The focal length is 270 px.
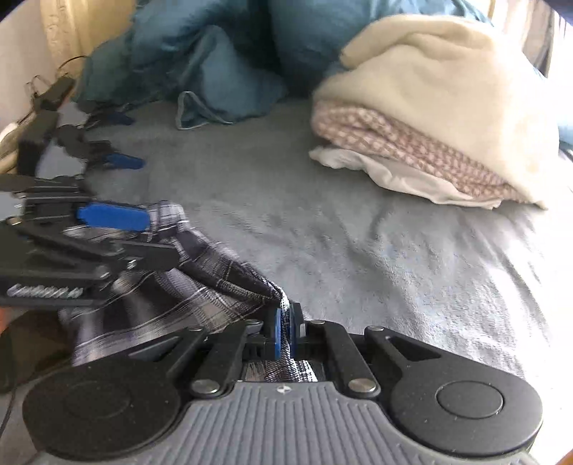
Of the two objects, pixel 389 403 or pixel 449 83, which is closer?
pixel 389 403

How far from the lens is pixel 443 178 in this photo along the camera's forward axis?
0.287 metres

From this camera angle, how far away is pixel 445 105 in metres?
0.243

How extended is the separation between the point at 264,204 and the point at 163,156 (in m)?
0.172

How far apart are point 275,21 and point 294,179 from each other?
28.1cm

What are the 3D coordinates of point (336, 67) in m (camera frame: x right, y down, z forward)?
(0.077, -0.285, 0.347)

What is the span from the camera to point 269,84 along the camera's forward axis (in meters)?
0.400

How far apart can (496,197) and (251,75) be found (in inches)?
16.79

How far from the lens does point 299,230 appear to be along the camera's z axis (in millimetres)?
265

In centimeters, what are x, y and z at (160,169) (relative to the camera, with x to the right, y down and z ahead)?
(-16.7, -10.2, 30.9)

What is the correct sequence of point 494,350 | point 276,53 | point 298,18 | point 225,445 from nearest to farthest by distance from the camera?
1. point 225,445
2. point 494,350
3. point 298,18
4. point 276,53

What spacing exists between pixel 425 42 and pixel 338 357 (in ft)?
1.251

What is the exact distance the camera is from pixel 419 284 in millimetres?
234

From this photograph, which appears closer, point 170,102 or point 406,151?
point 406,151

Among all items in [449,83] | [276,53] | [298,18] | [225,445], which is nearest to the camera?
[225,445]

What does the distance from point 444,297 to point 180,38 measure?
52.2 cm

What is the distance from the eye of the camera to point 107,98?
1.248 ft

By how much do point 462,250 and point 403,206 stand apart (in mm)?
89

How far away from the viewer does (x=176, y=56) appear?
1.099 feet

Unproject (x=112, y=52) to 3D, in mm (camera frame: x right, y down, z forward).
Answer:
(-379, -422, 361)

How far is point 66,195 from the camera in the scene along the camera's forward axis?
129mm

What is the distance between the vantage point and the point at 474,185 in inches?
11.43

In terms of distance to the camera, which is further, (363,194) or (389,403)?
(363,194)
